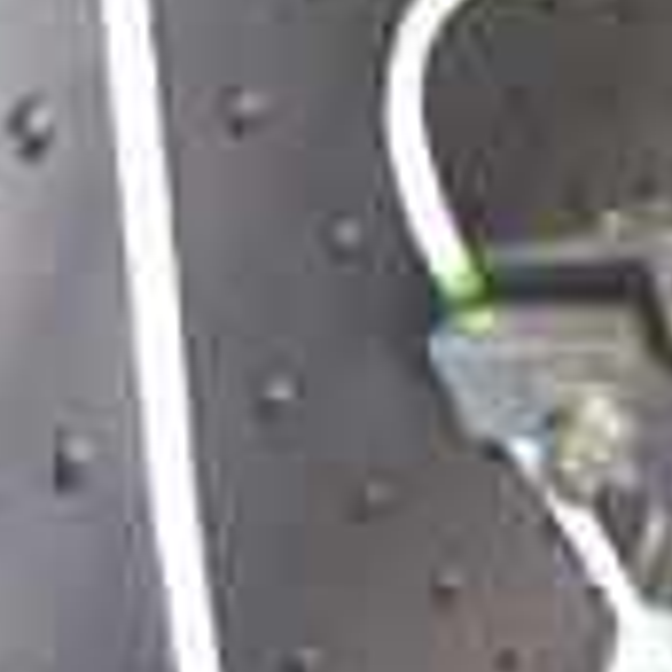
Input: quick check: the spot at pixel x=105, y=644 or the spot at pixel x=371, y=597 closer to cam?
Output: the spot at pixel x=105, y=644
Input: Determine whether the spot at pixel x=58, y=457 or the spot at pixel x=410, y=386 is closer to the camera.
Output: the spot at pixel x=58, y=457
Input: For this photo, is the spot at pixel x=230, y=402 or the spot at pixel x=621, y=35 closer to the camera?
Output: the spot at pixel x=230, y=402
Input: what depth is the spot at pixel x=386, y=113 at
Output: ~14.8 centimeters
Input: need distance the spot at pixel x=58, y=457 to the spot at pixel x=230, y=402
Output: ~2.8 centimeters
